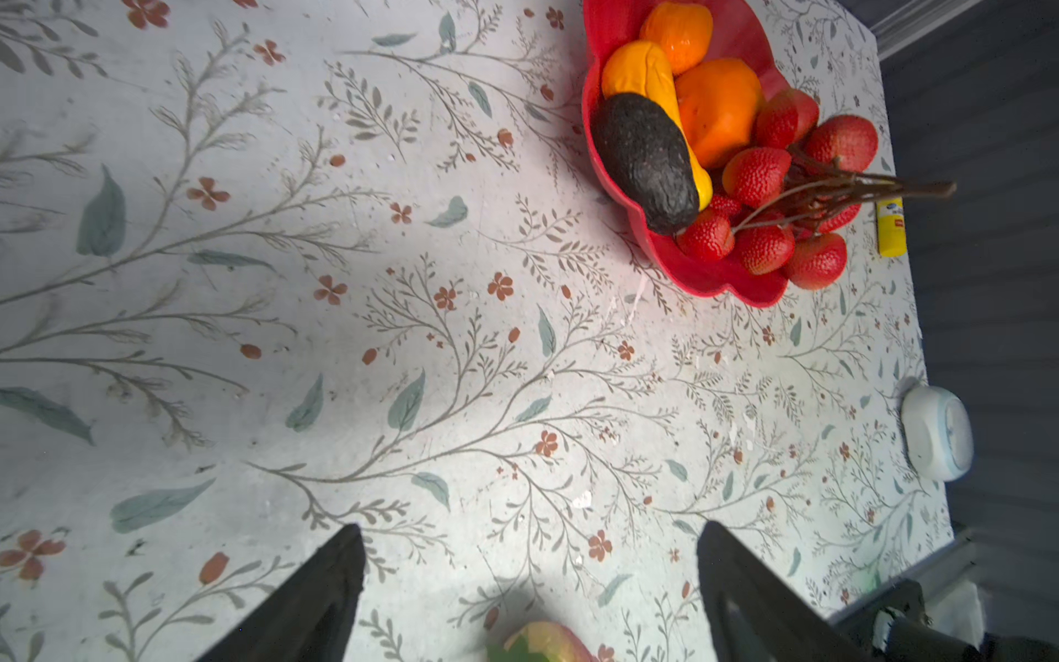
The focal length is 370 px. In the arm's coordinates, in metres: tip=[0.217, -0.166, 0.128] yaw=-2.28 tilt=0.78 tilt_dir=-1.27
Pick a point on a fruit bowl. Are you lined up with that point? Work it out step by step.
Fruit bowl: pixel (711, 280)
Where the gripper would land if it went straight down: (423, 471)
Gap right in the picture ≈ 0.184 m
Gap up in the picture ≈ 0.109 m
Picture right, in the arm's axes = (cos(yaw), sin(yaw)) = (cos(-2.28), sin(-2.28)) = (-0.651, -0.759)
Picture up, in the arm's axes = (-sin(yaw), cos(yaw)) = (0.759, -0.651)
Move = gap right * picture right + gap up * picture up = 0.184 * (-0.651, -0.759) + 0.109 * (0.759, -0.651) = (-0.037, -0.211) m
New position = tip + move = (0.217, -0.166) + (-0.037, -0.211) = (0.180, -0.377) m
Distance to move = sqrt((-0.037)^2 + (-0.211)^2) = 0.214 m
Lined up (within 0.02 m)? 0.214 >= 0.02, so no
